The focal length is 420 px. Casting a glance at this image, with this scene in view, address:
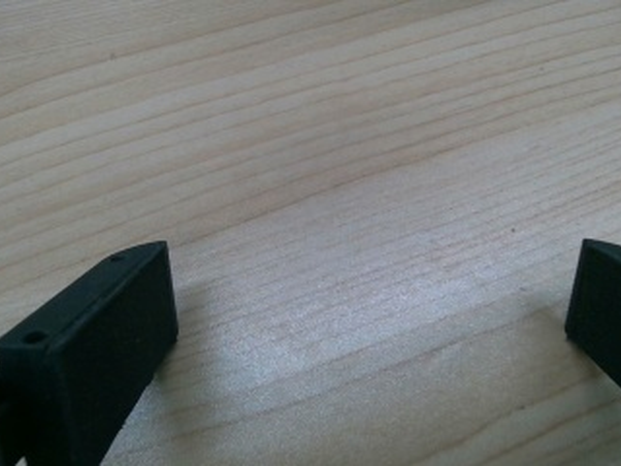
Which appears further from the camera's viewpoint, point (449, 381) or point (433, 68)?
point (433, 68)

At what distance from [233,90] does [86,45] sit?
3.04 inches

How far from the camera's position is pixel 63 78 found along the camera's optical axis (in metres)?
0.19

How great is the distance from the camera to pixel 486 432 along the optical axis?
0.12 metres

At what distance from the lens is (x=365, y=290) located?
0.448 ft

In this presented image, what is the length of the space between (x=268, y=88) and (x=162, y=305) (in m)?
0.12

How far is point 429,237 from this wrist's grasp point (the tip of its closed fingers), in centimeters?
4.2

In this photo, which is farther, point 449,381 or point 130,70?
point 130,70

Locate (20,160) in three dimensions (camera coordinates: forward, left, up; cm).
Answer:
(16.8, 11.3, 2.9)

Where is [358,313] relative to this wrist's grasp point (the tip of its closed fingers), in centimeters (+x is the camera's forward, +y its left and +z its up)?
(2.0, -0.2, -1.8)

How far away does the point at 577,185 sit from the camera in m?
0.15

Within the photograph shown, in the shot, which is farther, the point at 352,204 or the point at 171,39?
the point at 171,39

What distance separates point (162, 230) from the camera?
150mm

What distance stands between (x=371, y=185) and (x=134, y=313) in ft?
0.32

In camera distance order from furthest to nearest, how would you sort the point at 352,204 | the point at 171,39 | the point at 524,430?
the point at 171,39, the point at 352,204, the point at 524,430

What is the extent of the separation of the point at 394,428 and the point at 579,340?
6.0 centimetres

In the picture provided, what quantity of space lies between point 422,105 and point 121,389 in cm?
14.7

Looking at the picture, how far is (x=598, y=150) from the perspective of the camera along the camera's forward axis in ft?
0.52

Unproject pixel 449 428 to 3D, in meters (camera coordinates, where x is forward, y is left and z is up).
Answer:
(0.117, -0.039, -0.055)

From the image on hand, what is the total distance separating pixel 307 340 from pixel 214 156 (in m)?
0.08

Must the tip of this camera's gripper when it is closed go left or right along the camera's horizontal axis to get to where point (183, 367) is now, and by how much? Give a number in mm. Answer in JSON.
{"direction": "left", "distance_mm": 52}

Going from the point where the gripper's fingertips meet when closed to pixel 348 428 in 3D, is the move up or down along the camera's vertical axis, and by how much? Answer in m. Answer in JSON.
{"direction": "down", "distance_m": 0.047}

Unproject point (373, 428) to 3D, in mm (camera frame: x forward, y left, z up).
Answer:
(118, -18, -55)

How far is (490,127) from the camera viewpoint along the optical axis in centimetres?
16.5

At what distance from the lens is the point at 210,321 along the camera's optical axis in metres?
0.13

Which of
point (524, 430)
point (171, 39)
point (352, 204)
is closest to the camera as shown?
point (524, 430)

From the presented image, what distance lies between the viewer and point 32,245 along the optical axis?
149 mm
